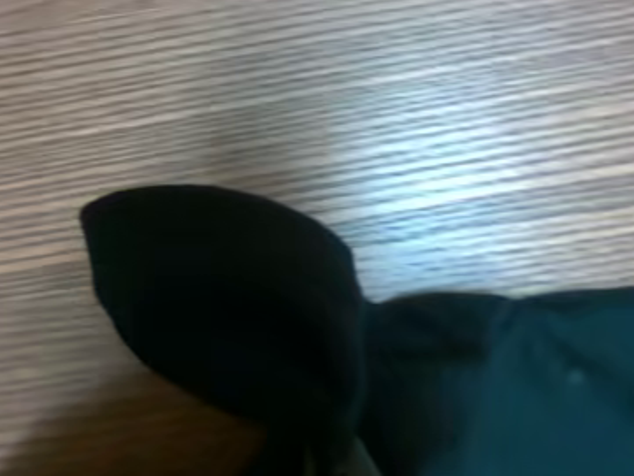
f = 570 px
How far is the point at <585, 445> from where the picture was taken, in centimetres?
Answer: Its depth is about 20.1 centimetres.
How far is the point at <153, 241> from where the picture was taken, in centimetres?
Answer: Its depth is about 19.8 centimetres.
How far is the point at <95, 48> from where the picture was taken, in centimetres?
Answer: Its depth is about 19.9 centimetres.
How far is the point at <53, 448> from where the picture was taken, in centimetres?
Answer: Its depth is about 20.3 centimetres.
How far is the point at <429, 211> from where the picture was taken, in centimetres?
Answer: Its depth is about 19.9 centimetres.
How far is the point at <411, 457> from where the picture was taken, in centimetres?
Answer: Its depth is about 20.1 centimetres.
